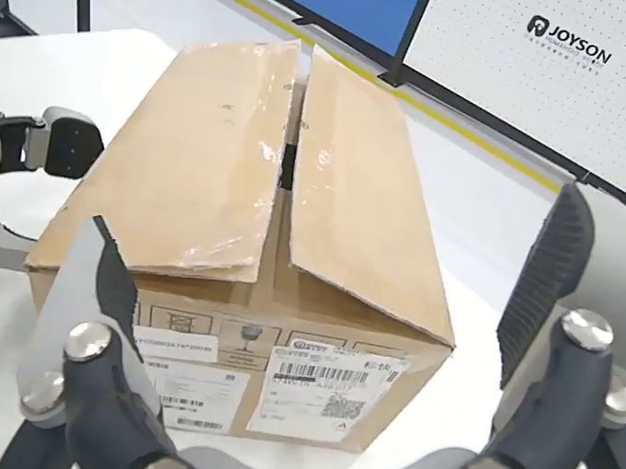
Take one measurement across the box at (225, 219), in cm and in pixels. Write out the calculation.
Physical size ≈ 26.7 cm
Edge pixels: (115, 135), (430, 376)
Apparent size = √((430 − 115)² + (376 − 135)²) = 397 px
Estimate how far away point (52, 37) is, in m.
0.665
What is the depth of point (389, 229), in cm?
30.6
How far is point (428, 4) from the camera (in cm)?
234.6
